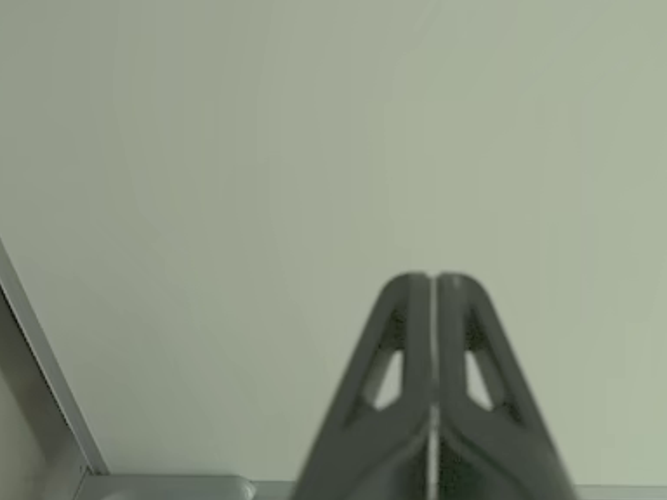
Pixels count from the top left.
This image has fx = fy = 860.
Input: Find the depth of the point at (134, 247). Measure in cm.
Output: 73.2 cm
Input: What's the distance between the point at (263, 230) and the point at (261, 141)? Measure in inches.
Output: 3.3 in
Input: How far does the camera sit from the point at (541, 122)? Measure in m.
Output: 0.604 m
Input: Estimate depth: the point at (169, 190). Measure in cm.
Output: 69.1 cm
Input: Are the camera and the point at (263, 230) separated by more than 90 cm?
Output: no
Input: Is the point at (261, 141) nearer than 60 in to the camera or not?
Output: yes
